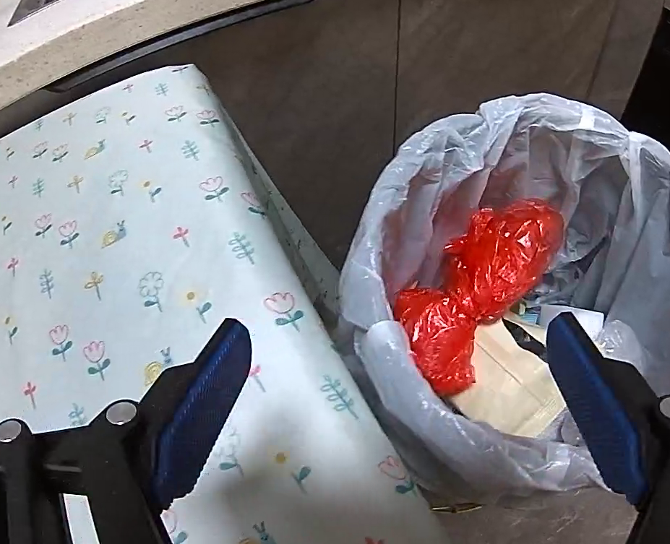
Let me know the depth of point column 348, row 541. approx. 16.3 cm
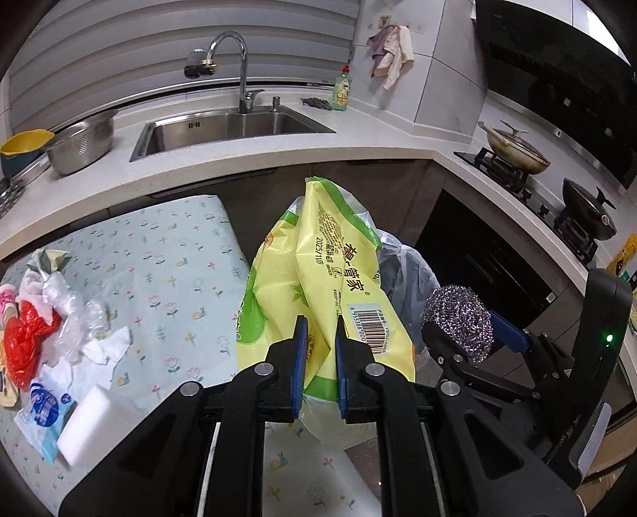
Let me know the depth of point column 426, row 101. approx. 76.1 cm
